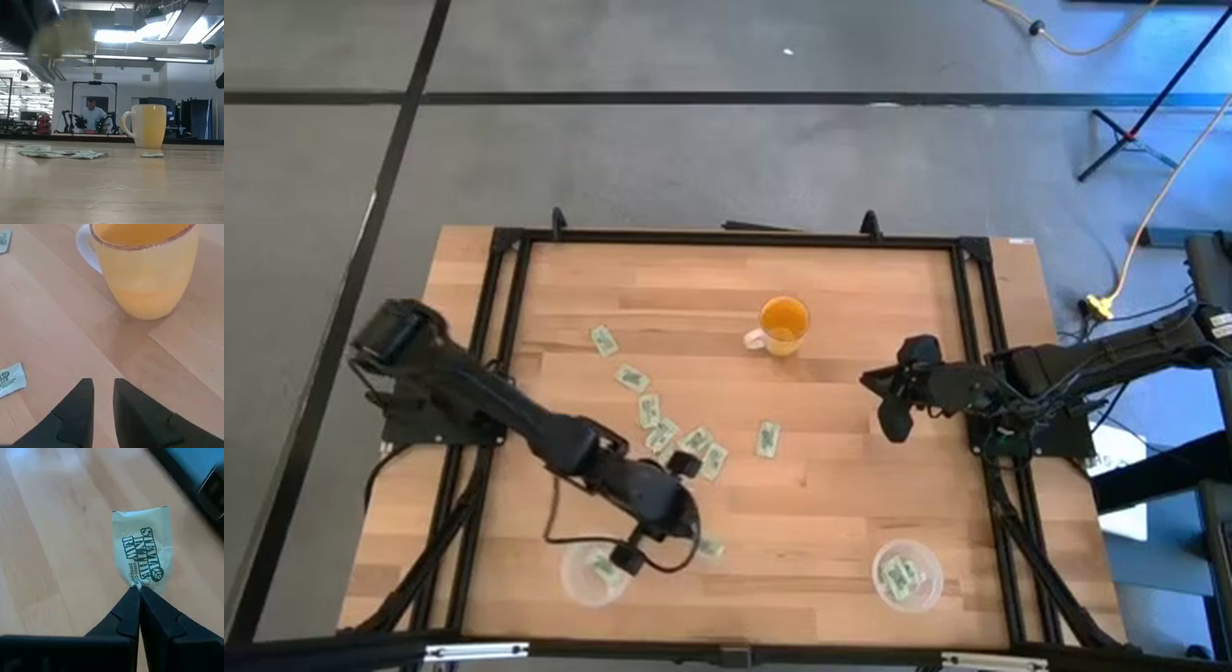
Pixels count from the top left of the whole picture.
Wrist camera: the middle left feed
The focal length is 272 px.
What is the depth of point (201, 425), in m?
0.21
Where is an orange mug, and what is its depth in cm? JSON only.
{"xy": [148, 255], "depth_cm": 19.8}
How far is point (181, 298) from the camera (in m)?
0.29
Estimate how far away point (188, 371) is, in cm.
24.2
